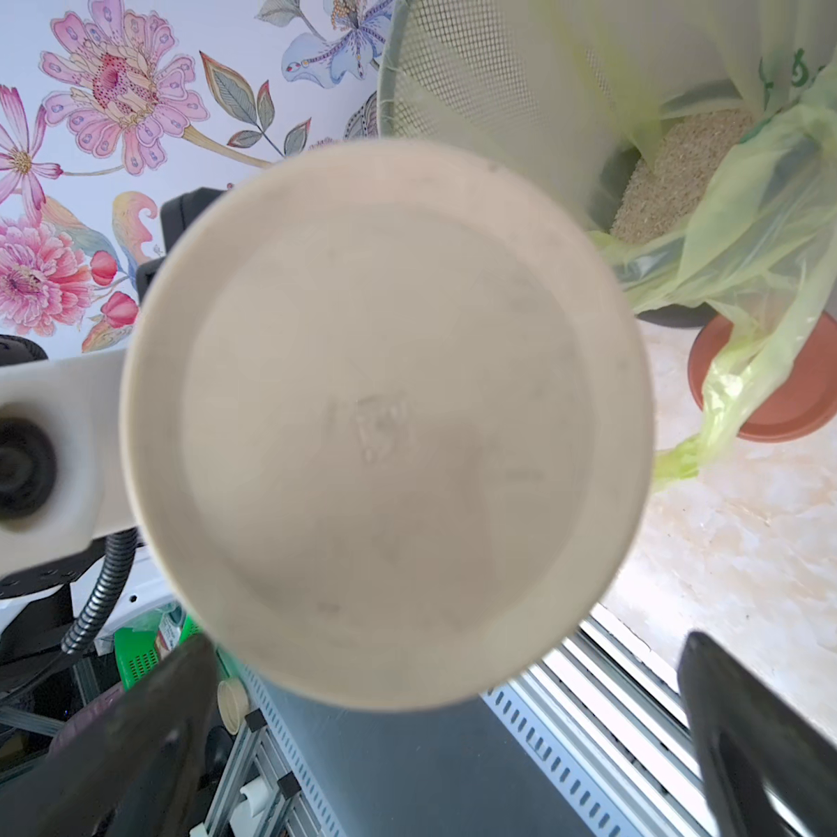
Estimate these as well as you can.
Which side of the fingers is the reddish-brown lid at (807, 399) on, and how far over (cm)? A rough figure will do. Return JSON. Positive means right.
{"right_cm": 20}
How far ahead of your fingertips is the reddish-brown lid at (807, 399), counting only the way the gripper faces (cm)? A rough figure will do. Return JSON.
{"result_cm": 18}
